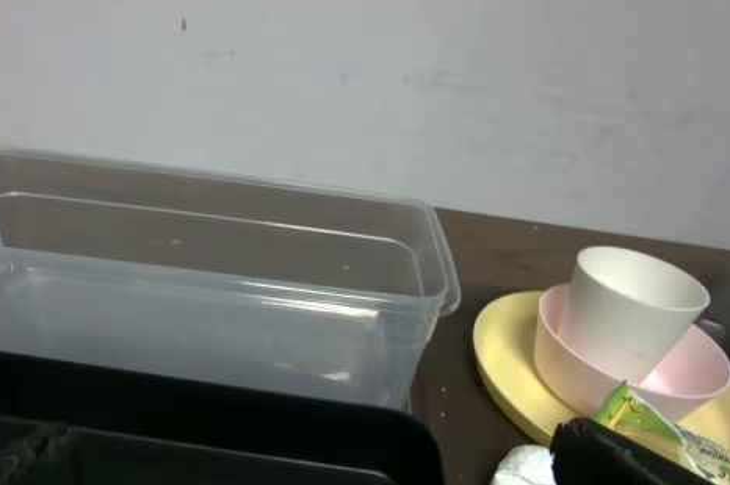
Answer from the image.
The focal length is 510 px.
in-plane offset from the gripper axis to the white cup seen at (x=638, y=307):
right 19.0 cm; down 7.9 cm
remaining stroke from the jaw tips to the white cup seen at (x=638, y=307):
18.6 cm
